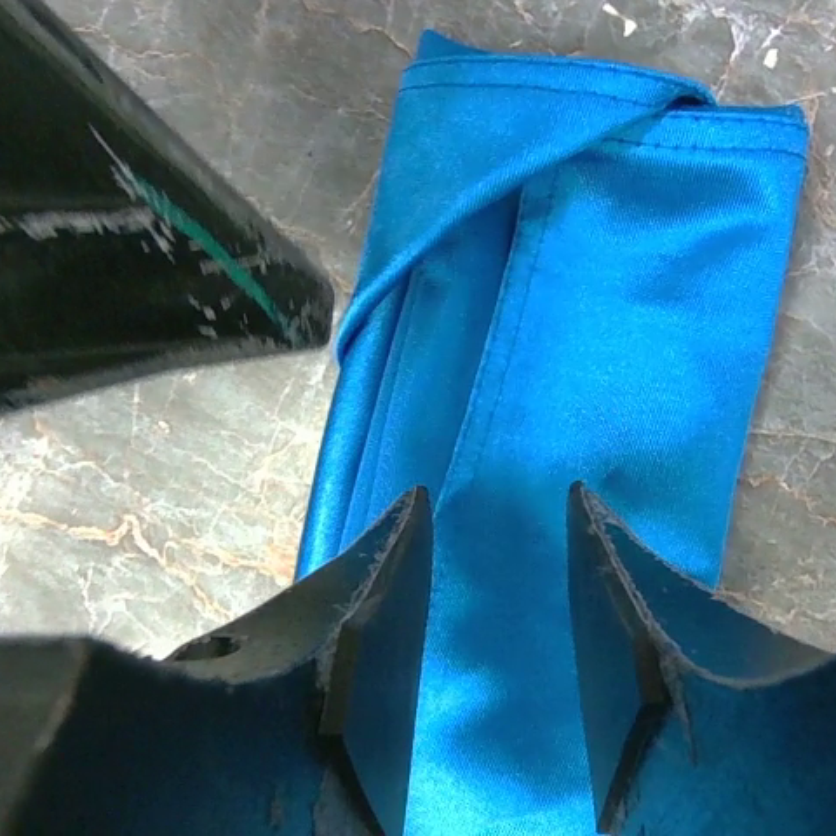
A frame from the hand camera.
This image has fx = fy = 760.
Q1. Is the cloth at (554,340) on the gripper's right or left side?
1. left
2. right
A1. 2

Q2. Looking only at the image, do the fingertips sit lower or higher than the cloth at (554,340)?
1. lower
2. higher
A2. 1

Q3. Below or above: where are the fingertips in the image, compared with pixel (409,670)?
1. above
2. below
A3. 1

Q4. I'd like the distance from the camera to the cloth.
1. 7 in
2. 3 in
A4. 1

